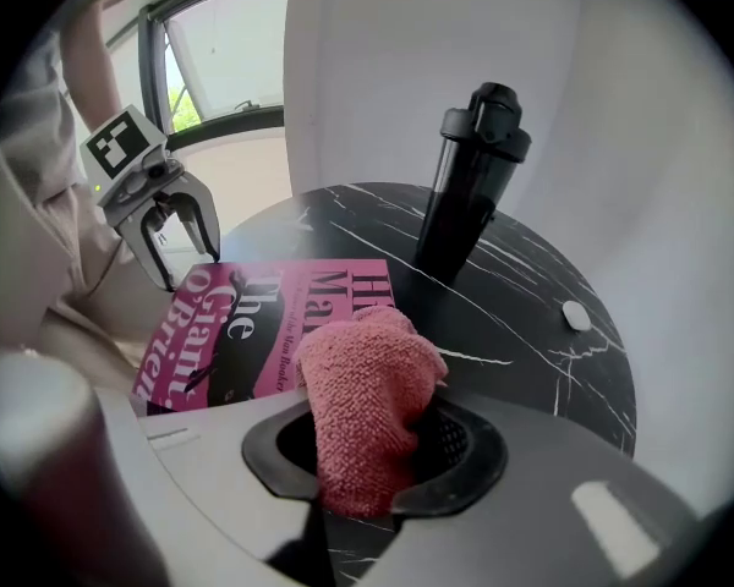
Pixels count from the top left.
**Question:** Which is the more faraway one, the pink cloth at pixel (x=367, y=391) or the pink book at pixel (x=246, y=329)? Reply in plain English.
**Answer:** The pink book is more distant.

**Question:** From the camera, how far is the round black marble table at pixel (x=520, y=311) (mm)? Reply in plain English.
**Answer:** 209 mm or so.

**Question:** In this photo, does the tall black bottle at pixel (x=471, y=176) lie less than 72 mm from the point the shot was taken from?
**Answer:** No.

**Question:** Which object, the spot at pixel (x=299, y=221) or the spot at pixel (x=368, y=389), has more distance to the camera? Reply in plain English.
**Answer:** The spot at pixel (x=299, y=221) is farther.

